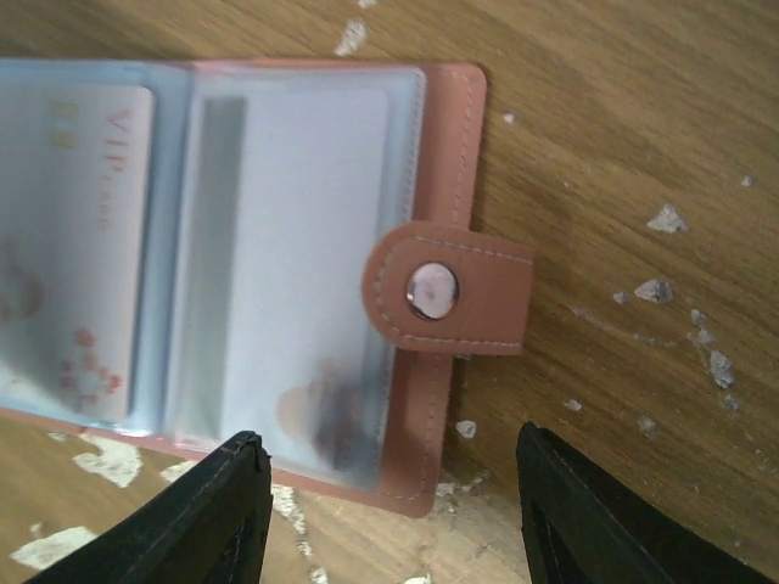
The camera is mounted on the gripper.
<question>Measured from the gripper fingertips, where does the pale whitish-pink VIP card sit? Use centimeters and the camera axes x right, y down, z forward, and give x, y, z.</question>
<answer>(-8.2, -7.2, 2.6)</answer>
